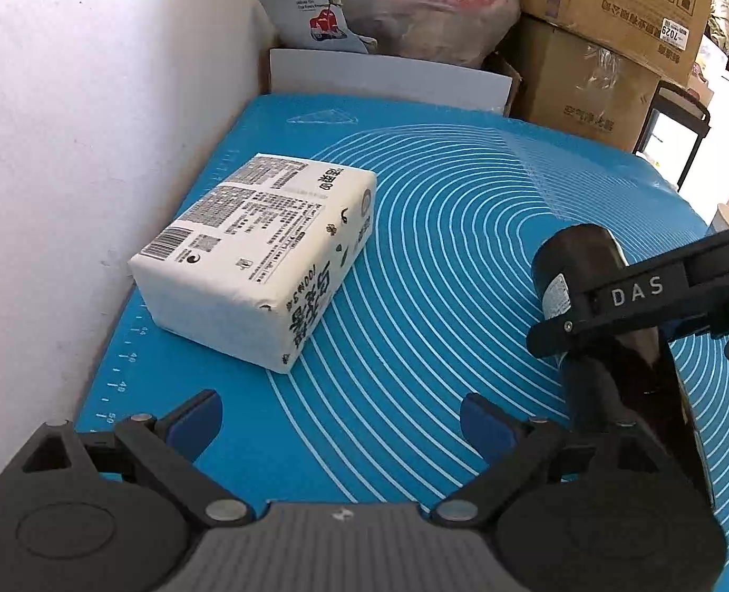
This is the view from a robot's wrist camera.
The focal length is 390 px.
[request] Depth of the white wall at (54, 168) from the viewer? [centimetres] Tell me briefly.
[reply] Estimated at 14.7cm.
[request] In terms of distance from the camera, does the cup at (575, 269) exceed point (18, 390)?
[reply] yes
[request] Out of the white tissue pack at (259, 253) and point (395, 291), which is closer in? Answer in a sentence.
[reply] The white tissue pack at (259, 253) sits closer.
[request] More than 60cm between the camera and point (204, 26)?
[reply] no
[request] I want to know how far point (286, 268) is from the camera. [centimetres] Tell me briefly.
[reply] About 16.9cm.
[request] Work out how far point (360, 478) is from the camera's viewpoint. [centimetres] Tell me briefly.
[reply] 16.2cm or so.
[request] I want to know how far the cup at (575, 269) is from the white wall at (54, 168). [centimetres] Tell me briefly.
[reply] About 27.9cm.
